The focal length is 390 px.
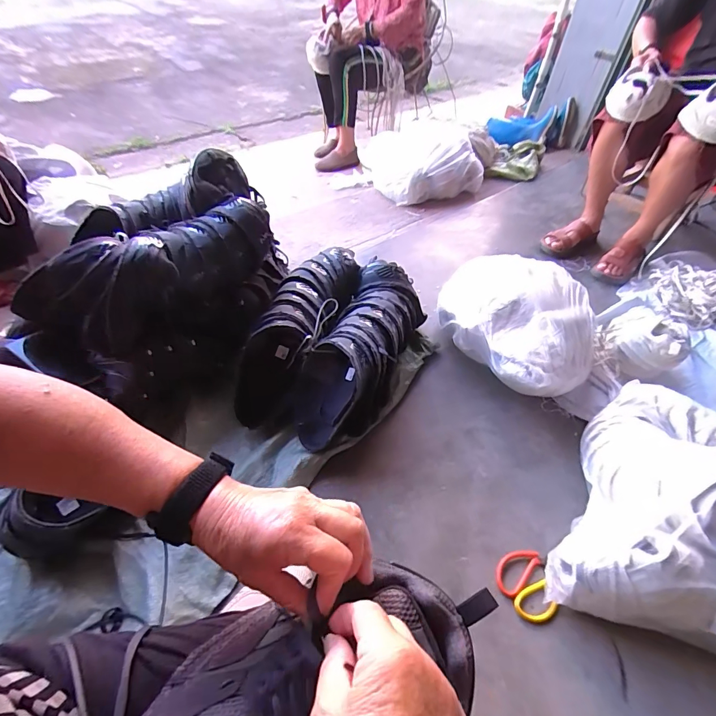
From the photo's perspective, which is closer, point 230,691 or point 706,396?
point 230,691

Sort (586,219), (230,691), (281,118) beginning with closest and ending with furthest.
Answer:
(230,691) < (586,219) < (281,118)

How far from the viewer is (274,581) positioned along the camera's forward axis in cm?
27.8

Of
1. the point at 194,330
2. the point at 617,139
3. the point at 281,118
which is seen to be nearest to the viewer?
the point at 194,330

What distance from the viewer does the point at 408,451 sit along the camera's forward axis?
88.7 centimetres

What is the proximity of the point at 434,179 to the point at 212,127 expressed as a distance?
126.8 cm

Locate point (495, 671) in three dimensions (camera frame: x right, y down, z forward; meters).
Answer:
(0.216, 0.491, 0.618)

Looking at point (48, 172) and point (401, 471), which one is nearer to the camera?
point (401, 471)

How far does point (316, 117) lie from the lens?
2.348 m

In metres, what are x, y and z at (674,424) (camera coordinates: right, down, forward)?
(0.638, 0.134, 0.793)

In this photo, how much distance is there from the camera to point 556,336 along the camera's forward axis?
873 mm

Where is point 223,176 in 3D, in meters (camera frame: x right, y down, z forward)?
(-0.284, -0.385, 0.833)

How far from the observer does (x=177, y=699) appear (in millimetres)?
276

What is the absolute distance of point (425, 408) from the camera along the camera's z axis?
0.950m

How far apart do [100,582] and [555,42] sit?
2.765 meters

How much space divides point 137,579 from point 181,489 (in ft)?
1.663

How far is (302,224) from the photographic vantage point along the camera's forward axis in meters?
1.460

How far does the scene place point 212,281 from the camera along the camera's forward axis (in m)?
0.851

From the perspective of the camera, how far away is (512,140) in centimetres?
211.0

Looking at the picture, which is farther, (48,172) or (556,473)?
(48,172)

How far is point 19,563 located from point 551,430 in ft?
3.539

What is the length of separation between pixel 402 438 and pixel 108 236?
2.386ft

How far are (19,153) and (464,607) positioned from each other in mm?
1608
